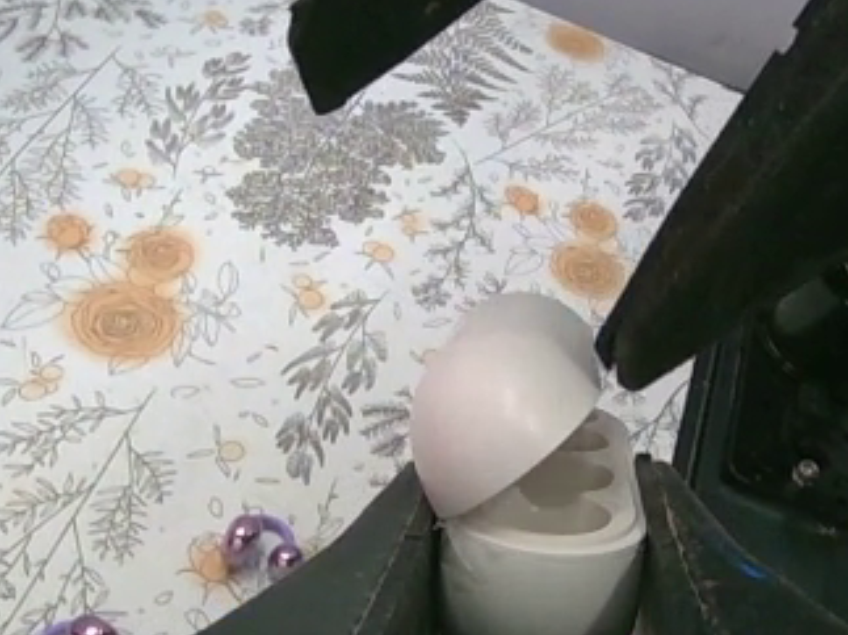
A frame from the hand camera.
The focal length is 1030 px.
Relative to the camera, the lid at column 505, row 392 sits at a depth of 11.2cm.
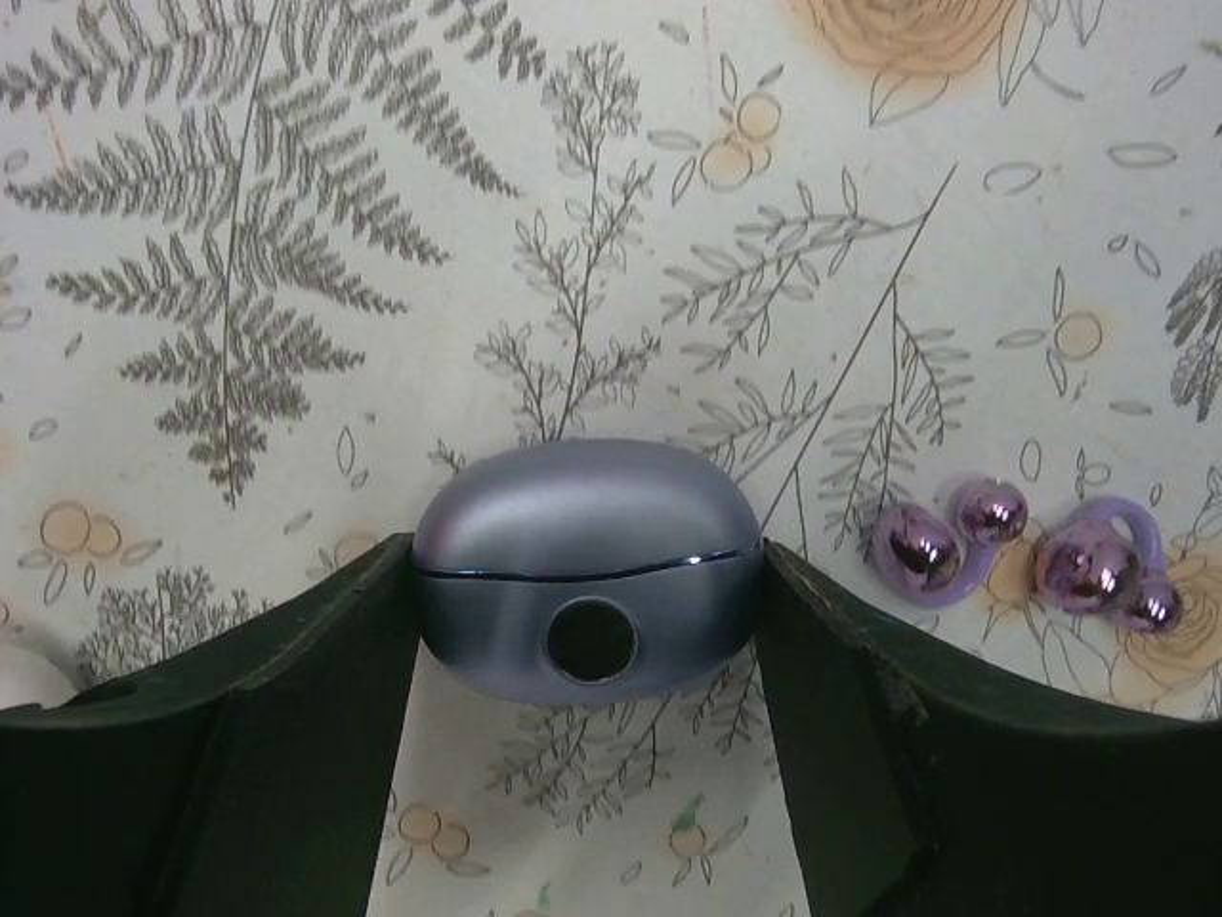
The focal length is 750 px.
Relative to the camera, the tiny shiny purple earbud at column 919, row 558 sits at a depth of 13.7cm.
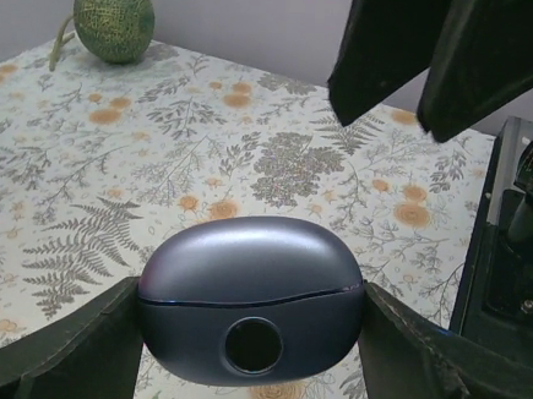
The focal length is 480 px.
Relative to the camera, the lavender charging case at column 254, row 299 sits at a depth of 12.3cm.
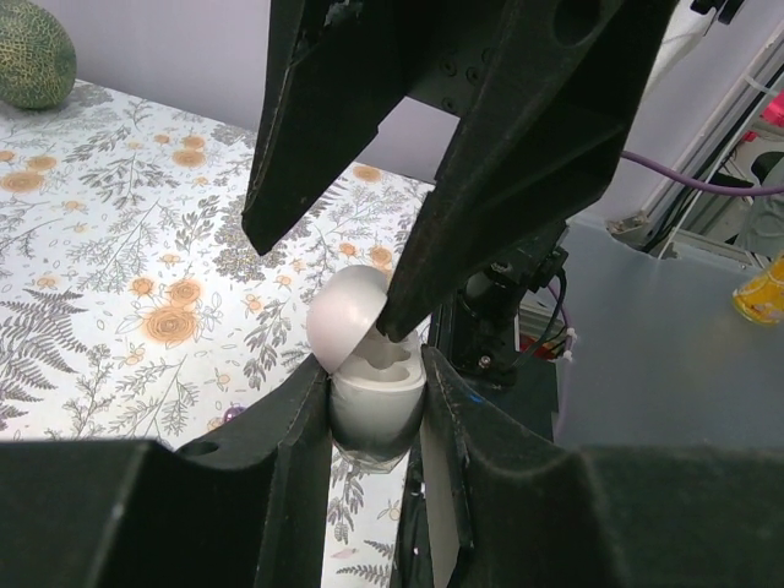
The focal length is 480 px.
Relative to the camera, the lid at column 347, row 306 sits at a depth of 11.4cm.
